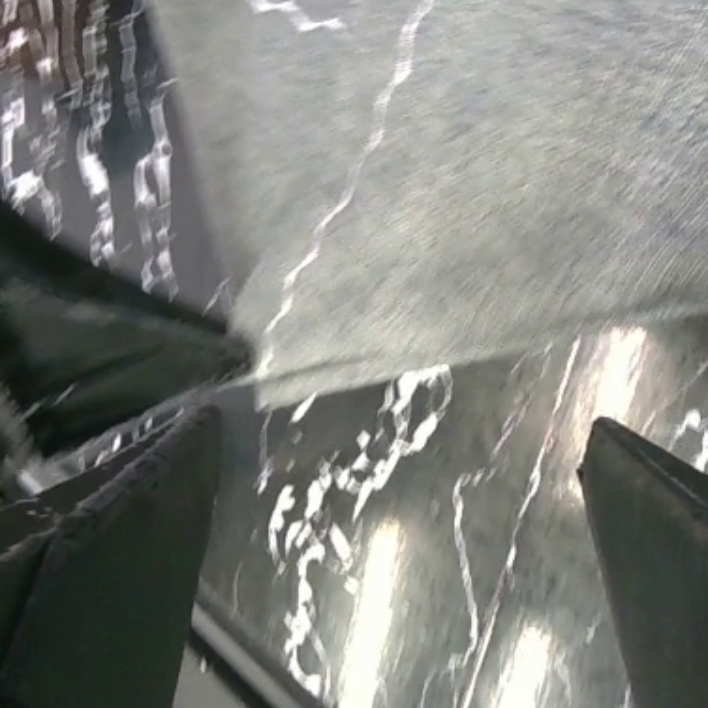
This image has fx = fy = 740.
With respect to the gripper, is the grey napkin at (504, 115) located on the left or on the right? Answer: Right, no doubt.
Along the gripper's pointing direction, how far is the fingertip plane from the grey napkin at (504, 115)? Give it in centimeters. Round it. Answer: 10 centimeters or so.
